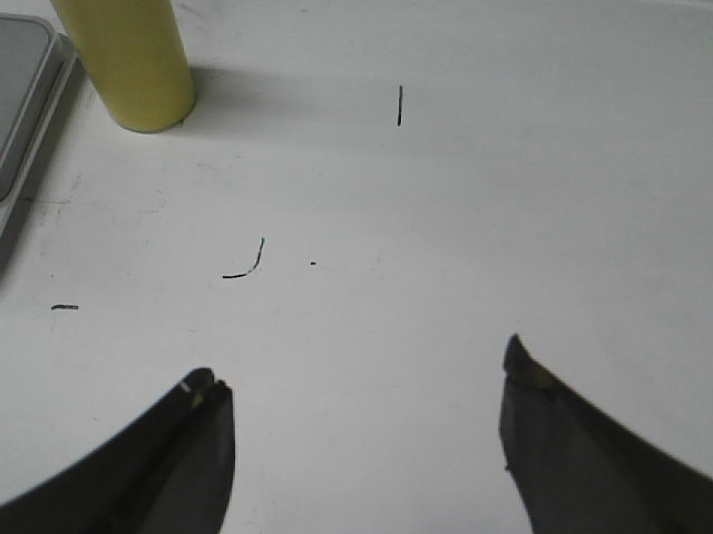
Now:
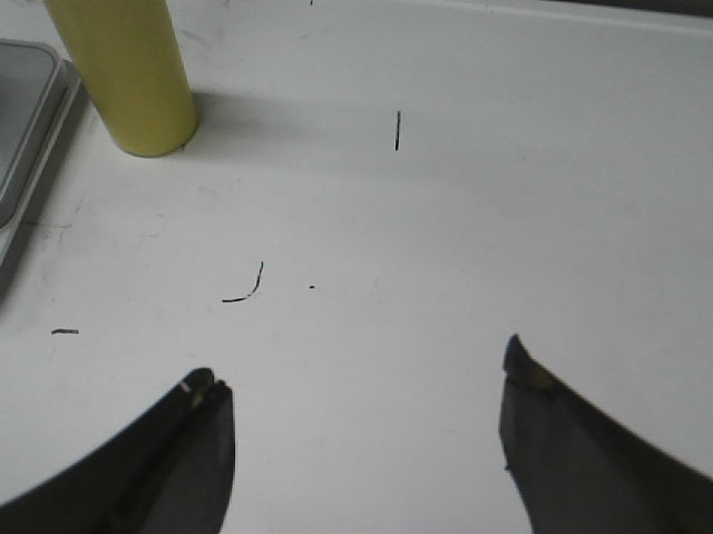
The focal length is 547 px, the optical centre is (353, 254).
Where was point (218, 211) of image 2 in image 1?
[218, 188]
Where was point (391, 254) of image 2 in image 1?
[392, 230]
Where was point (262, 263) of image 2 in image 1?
[263, 239]
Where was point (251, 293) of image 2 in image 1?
[251, 269]
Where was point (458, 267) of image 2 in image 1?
[460, 244]
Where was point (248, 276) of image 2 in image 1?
[249, 252]
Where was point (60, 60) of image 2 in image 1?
[56, 34]
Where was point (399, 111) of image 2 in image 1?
[401, 86]
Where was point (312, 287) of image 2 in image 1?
[313, 263]
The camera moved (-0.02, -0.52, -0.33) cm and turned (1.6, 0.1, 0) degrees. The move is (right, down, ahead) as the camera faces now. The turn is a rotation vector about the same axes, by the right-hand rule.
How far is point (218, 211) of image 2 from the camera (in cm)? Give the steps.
Same point in image 1: (218, 188)
Lens distortion: small
Without the rotation = (218, 188) rotated by (-1.6, -0.1, 0) degrees = (217, 203)
Shift in y = 203 - 211 = -8 px, too small to triangulate
Depth ≈ 37.4 cm
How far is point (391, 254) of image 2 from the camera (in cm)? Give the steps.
Same point in image 1: (392, 230)
Lens distortion: small
Without the rotation = (392, 230) rotated by (-1.6, -0.1, 0) degrees = (391, 245)
Shift in y = 245 - 254 = -9 px, too small to triangulate
Depth ≈ 36.5 cm
